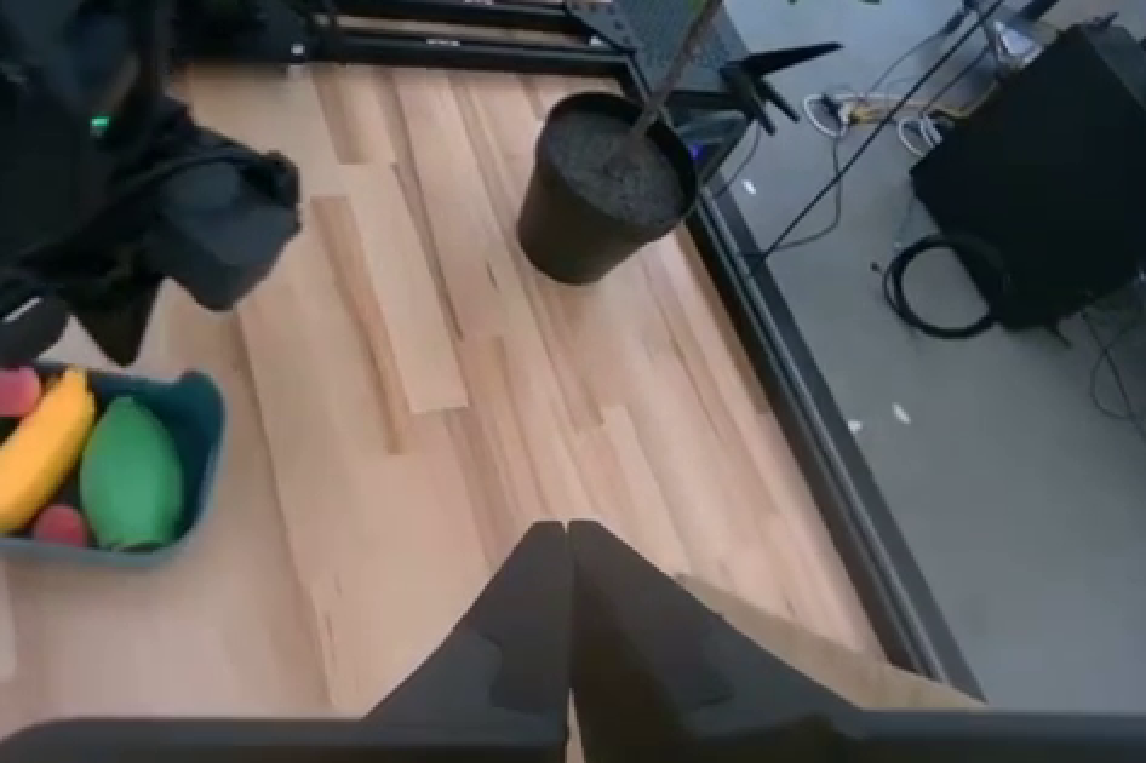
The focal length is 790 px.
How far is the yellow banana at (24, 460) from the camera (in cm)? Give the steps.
Physical size ≈ 3.3 cm
Opposite edges: (5, 442), (56, 490)
Size in the image = √((56 - 5)² + (490 - 442)²) = 70 px
Depth = focal length · physical size / size in the image = 790 · 3.3 / 70 = 37.2 cm
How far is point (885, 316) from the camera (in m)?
2.105
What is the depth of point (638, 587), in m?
0.083
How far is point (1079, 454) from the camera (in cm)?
213.9
